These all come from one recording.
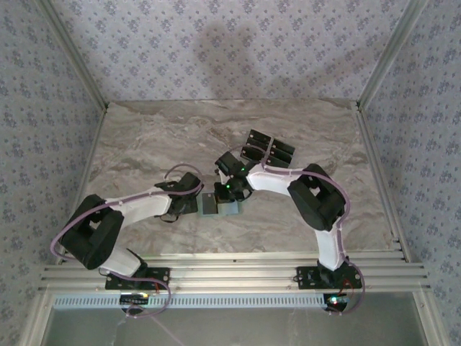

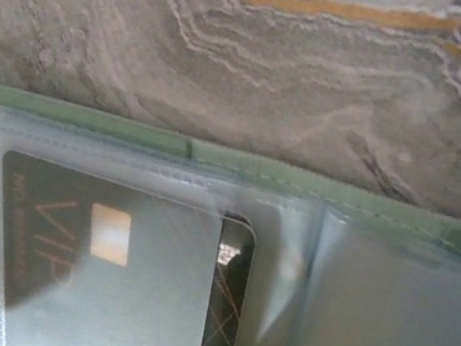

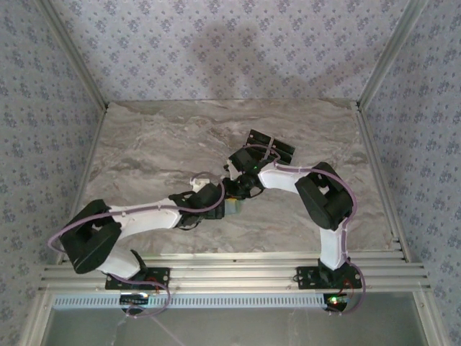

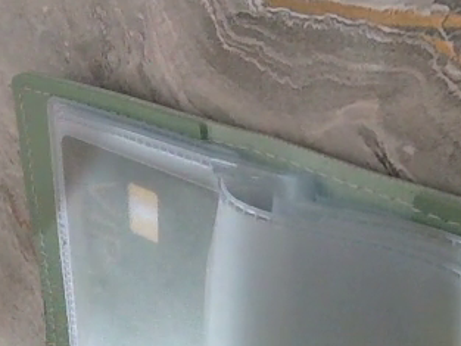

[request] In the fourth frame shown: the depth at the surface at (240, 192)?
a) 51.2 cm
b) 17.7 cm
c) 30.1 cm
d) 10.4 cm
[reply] d) 10.4 cm
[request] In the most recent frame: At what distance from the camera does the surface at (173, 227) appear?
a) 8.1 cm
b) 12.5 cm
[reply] b) 12.5 cm
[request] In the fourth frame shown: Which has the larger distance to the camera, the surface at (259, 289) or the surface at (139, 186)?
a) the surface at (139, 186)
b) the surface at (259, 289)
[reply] a) the surface at (139, 186)
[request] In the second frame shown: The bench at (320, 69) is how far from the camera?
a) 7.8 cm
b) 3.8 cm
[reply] a) 7.8 cm
